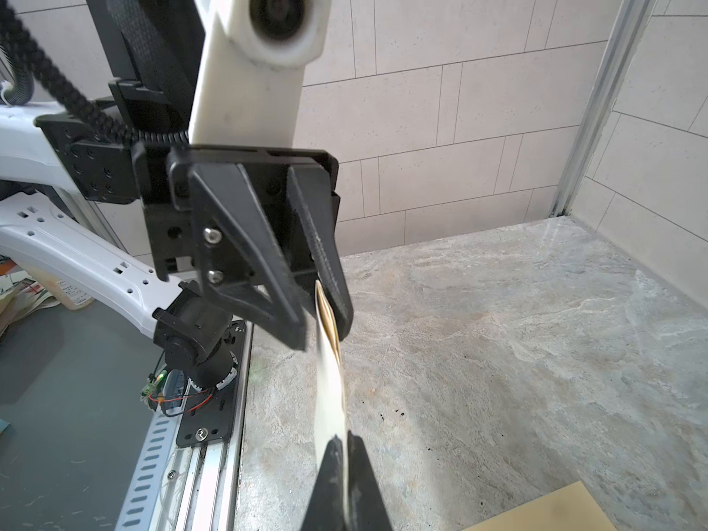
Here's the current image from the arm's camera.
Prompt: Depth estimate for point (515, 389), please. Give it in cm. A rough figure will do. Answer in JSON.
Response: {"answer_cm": 40}

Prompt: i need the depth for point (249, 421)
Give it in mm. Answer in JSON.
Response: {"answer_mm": 395}

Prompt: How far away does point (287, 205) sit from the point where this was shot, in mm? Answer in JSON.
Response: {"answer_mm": 147}

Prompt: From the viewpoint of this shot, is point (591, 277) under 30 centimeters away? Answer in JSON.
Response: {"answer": false}

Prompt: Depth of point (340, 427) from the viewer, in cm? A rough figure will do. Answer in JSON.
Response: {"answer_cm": 9}

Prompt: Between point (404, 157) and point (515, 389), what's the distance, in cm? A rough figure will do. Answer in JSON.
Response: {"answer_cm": 45}

